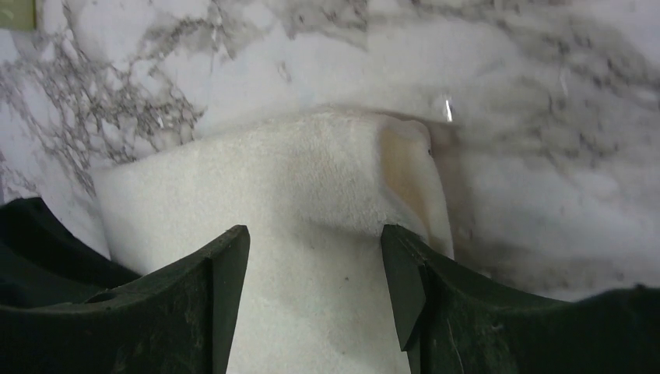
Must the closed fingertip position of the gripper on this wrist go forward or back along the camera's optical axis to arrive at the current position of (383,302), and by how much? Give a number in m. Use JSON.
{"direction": "forward", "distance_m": 0.032}

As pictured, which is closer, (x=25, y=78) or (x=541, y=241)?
(x=541, y=241)

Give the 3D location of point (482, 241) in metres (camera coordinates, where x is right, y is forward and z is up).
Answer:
(0.060, 0.135, -0.021)

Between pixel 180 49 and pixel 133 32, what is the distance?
0.200 feet

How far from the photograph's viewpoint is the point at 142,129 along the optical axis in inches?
10.56

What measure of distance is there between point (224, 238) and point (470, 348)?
0.294 ft

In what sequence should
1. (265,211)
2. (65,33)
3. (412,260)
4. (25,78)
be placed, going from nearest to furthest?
1. (412,260)
2. (265,211)
3. (65,33)
4. (25,78)

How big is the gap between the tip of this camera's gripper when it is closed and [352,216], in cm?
2.3

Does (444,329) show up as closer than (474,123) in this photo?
Yes

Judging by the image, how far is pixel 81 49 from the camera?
0.306 meters

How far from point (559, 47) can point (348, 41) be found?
0.271ft

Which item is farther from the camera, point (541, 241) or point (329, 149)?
point (329, 149)

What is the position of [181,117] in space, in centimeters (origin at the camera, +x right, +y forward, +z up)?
(-10.6, 23.5, 5.0)

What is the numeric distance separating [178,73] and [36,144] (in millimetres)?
329

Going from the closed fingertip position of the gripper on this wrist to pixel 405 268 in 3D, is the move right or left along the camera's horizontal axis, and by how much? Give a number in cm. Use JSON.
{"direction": "right", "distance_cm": 3.1}

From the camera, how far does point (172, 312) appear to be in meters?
0.076

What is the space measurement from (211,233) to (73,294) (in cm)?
10.2

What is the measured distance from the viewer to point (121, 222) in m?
0.299

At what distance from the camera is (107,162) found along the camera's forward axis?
0.315m

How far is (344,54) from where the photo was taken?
15.5 cm

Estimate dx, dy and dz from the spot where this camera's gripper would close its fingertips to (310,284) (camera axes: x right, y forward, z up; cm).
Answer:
(-0.7, 5.6, -4.0)

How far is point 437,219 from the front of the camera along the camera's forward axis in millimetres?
141

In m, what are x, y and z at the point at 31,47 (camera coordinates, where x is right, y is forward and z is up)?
(-0.336, 0.372, 0.158)

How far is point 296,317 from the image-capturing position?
217 millimetres

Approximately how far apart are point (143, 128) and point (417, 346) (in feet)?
0.853

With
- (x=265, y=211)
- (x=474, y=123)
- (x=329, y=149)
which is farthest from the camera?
(x=265, y=211)

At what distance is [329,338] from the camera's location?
204 millimetres
